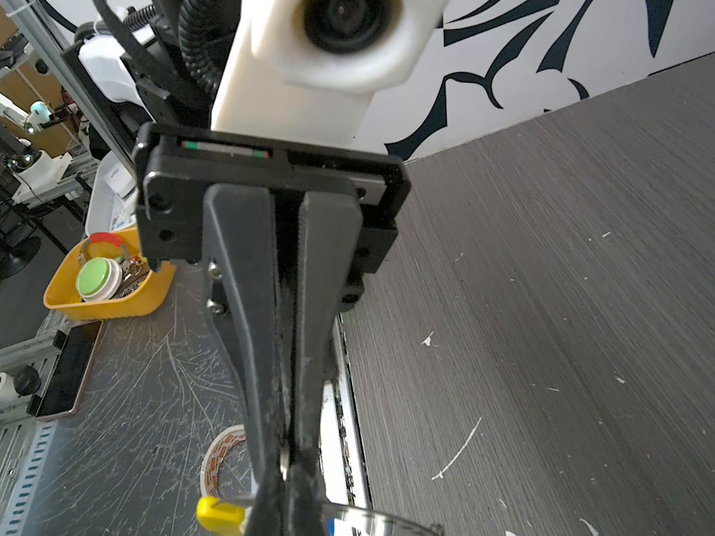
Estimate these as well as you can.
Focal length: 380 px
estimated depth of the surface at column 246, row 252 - 10.7 cm
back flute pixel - not visible
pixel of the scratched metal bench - column 119, row 425
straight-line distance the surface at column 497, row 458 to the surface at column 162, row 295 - 52.8 cm
